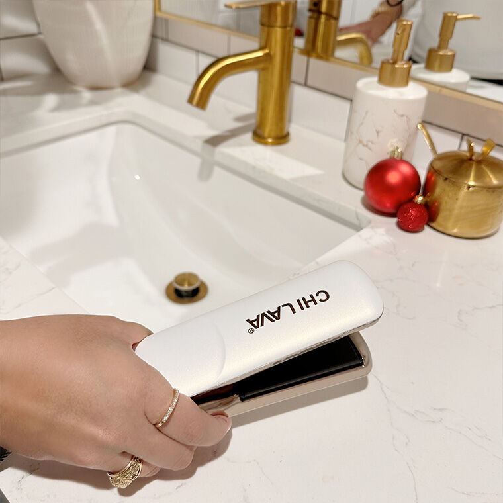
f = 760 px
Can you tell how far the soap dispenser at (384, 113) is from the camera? Approximately 0.677 m.
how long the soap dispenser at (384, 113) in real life Approximately 0.156 m.
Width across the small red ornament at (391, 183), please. Approximately 0.050 m.
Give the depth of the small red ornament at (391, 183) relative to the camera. Approximately 0.663 m.
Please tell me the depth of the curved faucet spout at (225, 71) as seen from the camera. Approximately 0.734 m.
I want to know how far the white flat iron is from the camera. Approximately 0.474 m.
